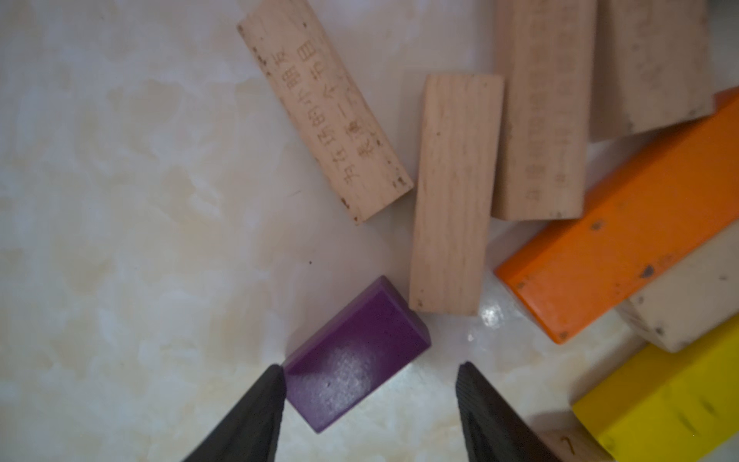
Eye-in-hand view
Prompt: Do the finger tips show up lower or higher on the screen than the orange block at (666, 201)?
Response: The finger tips are lower in the photo.

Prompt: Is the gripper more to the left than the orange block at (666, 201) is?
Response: yes

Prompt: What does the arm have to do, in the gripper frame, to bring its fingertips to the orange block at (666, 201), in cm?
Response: The gripper should go 9 centimeters to the right, 6 centimeters up and 1 centimeter forward.

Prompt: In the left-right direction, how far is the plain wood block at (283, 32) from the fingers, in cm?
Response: Close to 3 centimeters to the left.

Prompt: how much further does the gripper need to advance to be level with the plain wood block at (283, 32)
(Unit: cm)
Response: 4 centimeters.

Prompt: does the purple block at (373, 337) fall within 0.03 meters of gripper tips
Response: yes

